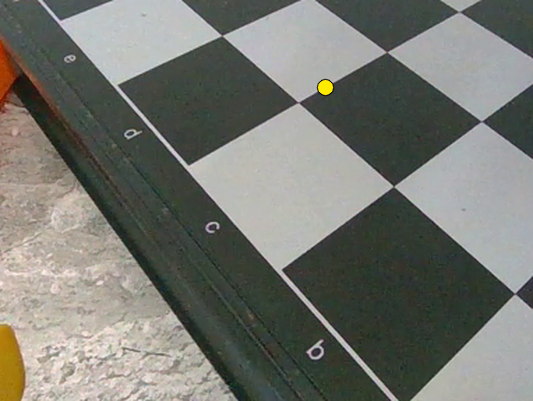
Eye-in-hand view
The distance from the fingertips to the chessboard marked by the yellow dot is 9.5 cm.
